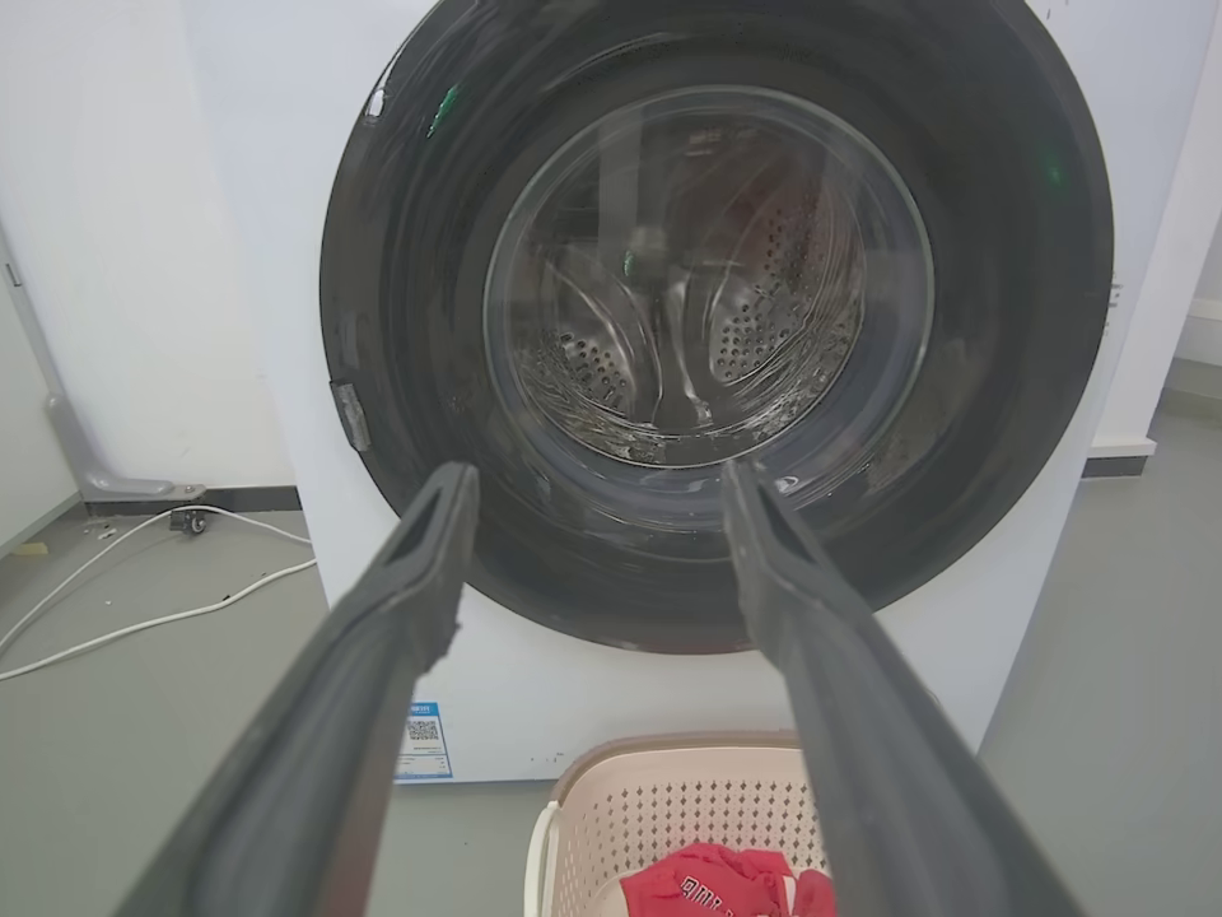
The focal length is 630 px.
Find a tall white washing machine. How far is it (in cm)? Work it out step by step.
Location: (663, 237)
Edges: (273, 390), (1105, 390)
Apparent size = 1105 − 273 = 832 px
Actual size ≈ 60.3 cm
Distance = focal length × actual size ÷ apparent size = 630 × 60.3 ÷ 832 = 45.7 cm
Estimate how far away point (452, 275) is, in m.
0.401
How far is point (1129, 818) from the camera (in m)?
0.595
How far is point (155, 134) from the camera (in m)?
0.867
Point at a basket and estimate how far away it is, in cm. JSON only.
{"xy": [658, 794], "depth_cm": 54.1}
